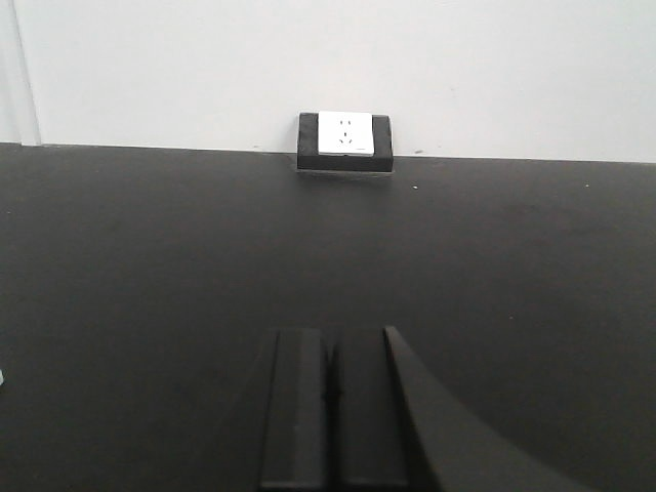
(1) How wide is the wall socket at (344,132), so I know how far to open the claw in inches? Roughly is fine. Leave out the unit.
Solution: 3
(2) Give me the depth of the wall socket at (344,132). [inches] Roughly is fine. Leave out the unit.
Solution: 31
